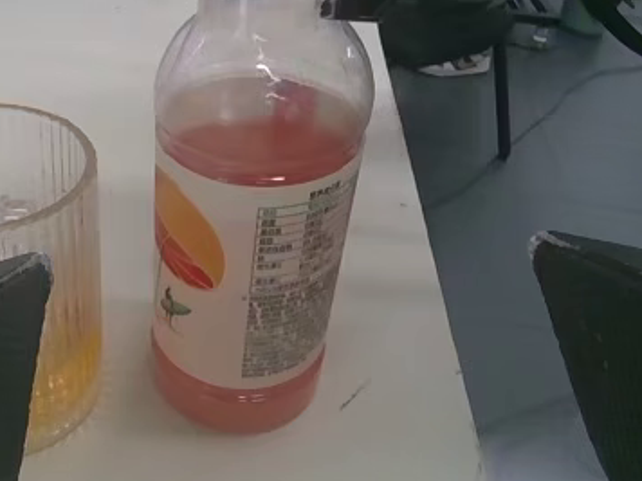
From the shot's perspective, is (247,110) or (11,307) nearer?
(11,307)

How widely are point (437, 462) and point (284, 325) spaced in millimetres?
73

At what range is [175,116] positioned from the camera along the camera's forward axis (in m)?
0.19

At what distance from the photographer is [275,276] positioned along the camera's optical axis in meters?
0.21

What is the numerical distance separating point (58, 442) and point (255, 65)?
0.460 feet

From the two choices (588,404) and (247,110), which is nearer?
(588,404)

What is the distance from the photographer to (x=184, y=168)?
190 millimetres

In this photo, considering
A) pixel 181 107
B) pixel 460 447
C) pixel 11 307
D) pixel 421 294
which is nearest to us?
pixel 11 307

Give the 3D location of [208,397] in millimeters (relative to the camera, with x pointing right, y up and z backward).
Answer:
(-38, -52, -236)

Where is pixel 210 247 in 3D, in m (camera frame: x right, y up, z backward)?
(-0.031, -0.002, -0.199)

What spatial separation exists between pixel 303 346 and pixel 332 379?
41 millimetres

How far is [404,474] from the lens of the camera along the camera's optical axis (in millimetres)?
241

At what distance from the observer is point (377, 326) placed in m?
0.29

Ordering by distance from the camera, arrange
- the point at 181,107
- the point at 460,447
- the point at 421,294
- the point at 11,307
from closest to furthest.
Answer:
the point at 11,307 → the point at 181,107 → the point at 460,447 → the point at 421,294

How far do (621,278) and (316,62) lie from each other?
0.12 metres

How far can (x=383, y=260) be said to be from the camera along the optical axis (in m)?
0.33

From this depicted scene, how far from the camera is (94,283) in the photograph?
22.2 cm

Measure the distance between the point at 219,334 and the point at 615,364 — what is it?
0.491 ft

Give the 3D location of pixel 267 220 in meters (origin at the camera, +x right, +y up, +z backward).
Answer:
(-0.015, 0.005, -0.195)

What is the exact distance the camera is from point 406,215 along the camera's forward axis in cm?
35.5

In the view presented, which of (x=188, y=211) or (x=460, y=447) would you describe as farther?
(x=460, y=447)

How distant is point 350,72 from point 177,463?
0.14 m

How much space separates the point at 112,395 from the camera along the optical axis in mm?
248
